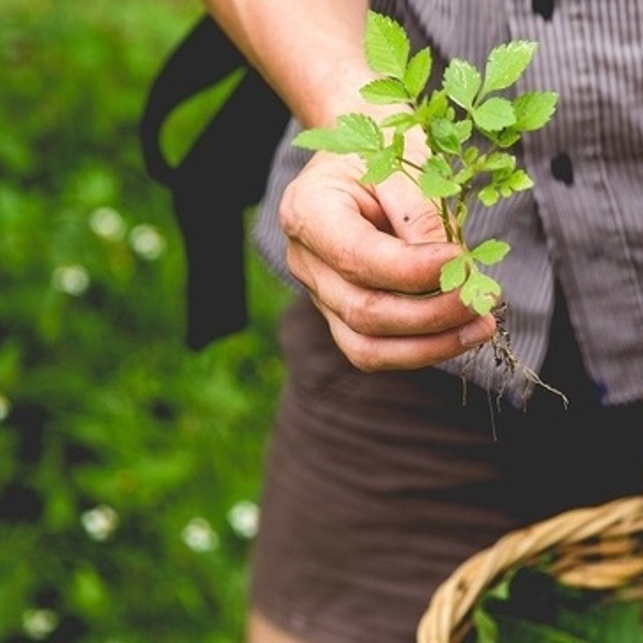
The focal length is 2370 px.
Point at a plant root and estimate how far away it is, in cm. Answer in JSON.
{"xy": [506, 370], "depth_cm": 100.6}
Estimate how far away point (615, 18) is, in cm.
105.9
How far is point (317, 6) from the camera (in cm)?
106.0
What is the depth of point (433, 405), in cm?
116.6
